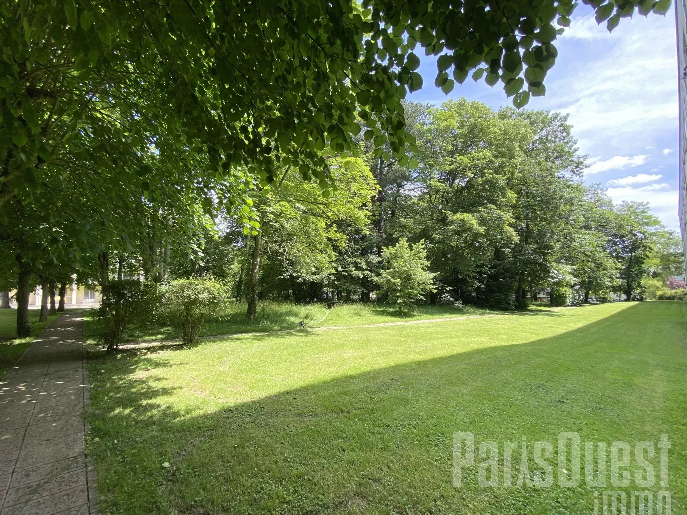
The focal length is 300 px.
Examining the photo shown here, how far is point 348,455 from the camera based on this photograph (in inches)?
118

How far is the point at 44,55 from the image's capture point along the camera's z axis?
9.22ft

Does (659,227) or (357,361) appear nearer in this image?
(357,361)

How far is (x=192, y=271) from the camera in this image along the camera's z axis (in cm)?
2258

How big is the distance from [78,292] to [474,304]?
165ft

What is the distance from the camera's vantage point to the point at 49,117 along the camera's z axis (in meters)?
3.80

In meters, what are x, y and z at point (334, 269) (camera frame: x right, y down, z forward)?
(-0.59, 0.76, 18.96)

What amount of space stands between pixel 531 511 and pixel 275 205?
1108 centimetres

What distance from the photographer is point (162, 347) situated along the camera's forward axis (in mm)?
8624

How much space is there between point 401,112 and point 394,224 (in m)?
21.4

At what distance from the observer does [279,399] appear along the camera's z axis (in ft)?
15.1

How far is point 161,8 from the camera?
248cm

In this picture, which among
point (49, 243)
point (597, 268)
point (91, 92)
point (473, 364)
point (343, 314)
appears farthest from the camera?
point (597, 268)

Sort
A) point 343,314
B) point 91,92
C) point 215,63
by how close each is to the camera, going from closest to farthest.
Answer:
point 215,63 → point 91,92 → point 343,314

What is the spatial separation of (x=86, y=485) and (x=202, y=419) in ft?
4.59

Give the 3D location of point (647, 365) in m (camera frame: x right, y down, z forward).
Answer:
(6.31, 2.25, 6.19)

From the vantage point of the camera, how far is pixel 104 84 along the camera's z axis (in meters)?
4.17

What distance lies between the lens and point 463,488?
8.20 feet

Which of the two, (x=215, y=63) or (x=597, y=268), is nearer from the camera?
(x=215, y=63)

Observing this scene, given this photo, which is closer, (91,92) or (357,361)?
(91,92)

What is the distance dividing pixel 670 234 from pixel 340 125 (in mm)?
61388

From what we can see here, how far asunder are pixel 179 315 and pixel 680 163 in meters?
29.1

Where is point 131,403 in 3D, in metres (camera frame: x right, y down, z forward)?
(-3.19, 2.20, 4.49)
